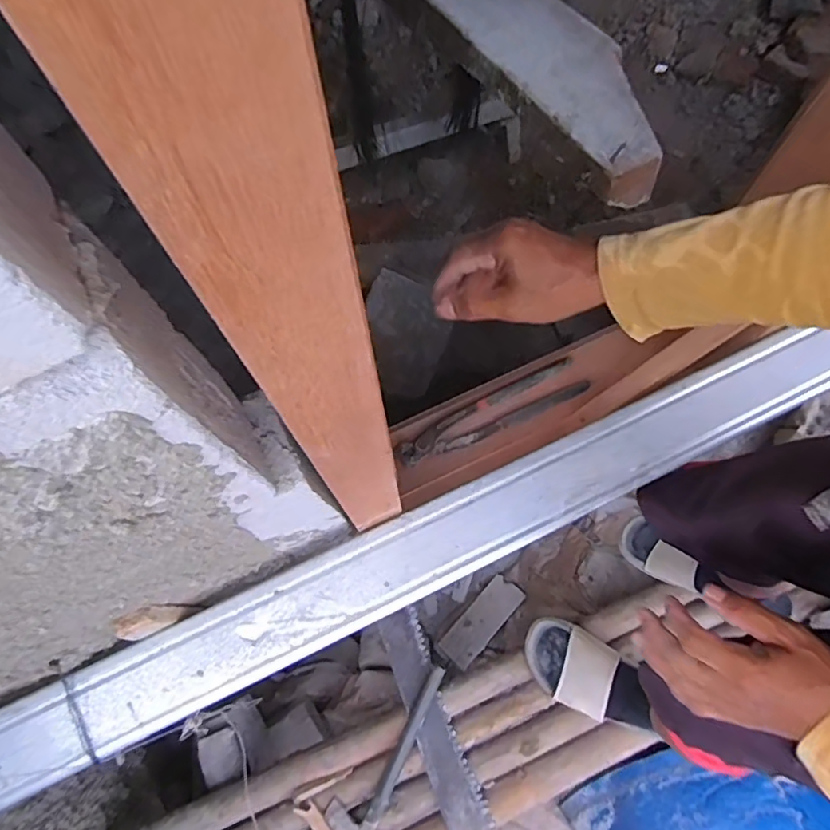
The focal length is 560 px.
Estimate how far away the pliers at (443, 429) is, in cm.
61.6
